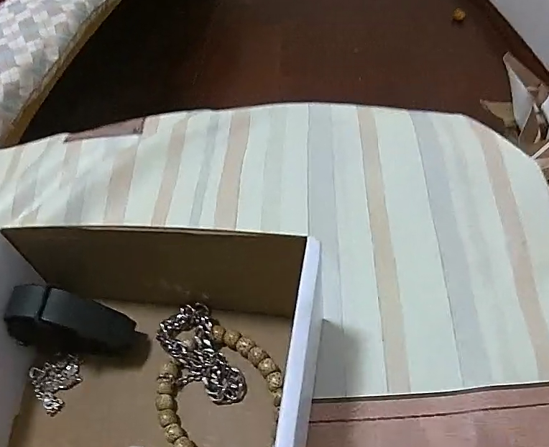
From the viewpoint of this photo, the spot at pixel 65,145 is 351 mm away.
The depth of the spot at pixel 51,84 is 627 mm.
Ranking the spot at pixel 279,32 and the spot at pixel 356,324 by depth, the farther comes out as the spot at pixel 279,32.
From the camera's viewpoint, the closer of the spot at pixel 310,311 and the spot at pixel 404,91 is the spot at pixel 310,311.
The camera sees the spot at pixel 432,209 at a depth of 266 mm.
The spot at pixel 51,84 and the spot at pixel 65,145 sit about 367 mm from each other.
